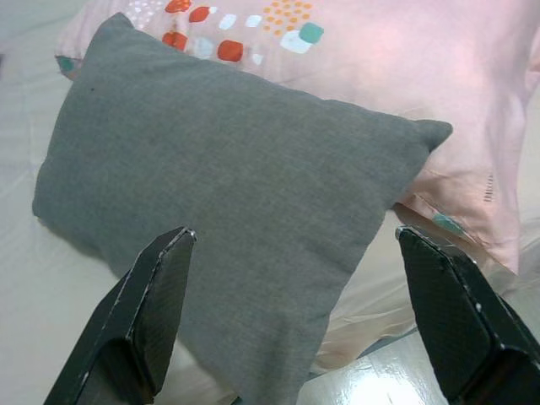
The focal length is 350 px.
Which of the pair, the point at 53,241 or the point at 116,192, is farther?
the point at 53,241

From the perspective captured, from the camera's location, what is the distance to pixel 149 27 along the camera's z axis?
43.0 centimetres

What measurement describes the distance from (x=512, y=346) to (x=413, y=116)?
0.898ft

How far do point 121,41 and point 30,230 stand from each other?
0.929ft

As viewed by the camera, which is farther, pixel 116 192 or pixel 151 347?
pixel 116 192

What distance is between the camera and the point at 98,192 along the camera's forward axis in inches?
12.27

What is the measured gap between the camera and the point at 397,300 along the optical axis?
352 millimetres

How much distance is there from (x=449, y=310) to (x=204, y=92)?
0.265 meters

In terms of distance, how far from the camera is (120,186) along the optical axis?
0.974 ft

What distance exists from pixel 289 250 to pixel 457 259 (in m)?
0.175

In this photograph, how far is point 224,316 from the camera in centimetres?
26.5

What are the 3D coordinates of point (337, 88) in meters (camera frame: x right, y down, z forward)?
(0.063, -0.106, 0.328)

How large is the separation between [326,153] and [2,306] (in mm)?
425

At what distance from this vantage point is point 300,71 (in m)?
0.344

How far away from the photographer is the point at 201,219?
0.265 metres

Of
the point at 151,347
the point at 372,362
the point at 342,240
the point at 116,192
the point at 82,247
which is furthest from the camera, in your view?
the point at 372,362

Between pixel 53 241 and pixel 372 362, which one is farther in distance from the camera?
pixel 372 362

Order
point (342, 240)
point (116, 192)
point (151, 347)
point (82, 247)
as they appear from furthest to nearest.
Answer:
point (82, 247) > point (116, 192) > point (342, 240) > point (151, 347)

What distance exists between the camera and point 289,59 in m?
0.350

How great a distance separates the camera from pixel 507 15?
356 millimetres

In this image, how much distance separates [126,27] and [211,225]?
0.896 feet

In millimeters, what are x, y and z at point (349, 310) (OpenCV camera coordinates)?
(78, 112, 341)

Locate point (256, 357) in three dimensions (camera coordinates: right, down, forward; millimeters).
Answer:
(-12, 124, 265)
